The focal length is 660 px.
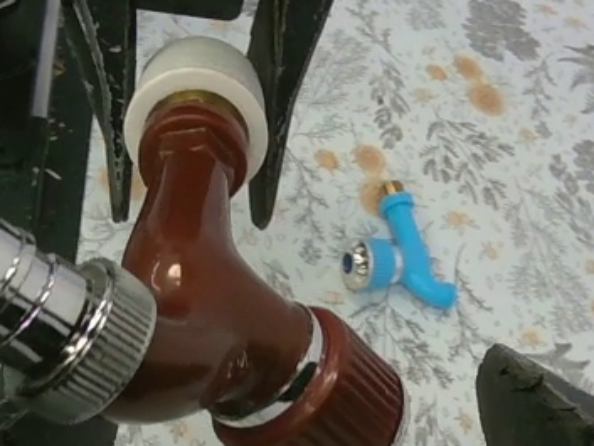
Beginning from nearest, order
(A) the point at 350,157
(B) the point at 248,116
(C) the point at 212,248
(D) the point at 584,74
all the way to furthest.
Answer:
(C) the point at 212,248 → (B) the point at 248,116 → (A) the point at 350,157 → (D) the point at 584,74

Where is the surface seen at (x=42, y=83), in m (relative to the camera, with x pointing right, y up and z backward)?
(-0.198, 0.108, -0.528)

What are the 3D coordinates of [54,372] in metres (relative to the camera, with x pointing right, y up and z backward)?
(-0.034, -0.021, -0.091)

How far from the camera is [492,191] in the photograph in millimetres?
585

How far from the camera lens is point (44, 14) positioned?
1.825ft

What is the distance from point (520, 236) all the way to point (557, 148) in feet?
0.410

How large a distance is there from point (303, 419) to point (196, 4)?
0.536 ft

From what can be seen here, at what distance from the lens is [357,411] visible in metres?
0.123

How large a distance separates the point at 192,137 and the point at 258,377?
68mm

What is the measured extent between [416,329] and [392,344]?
2.5 cm

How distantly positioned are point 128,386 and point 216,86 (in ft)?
0.314

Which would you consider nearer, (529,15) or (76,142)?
(76,142)

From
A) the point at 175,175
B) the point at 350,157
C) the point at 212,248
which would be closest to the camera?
the point at 212,248

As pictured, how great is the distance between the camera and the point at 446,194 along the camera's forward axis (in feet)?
1.864

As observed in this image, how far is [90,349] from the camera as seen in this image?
91 mm

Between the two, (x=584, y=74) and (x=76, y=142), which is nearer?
(x=76, y=142)

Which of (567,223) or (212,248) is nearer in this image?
(212,248)

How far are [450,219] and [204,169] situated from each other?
0.433 metres

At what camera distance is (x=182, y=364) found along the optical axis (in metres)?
0.101

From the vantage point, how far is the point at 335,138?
571 mm

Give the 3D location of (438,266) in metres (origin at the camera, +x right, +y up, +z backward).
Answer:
(0.113, -0.035, -0.524)

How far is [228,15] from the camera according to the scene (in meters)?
0.241

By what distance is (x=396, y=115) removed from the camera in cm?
60.5
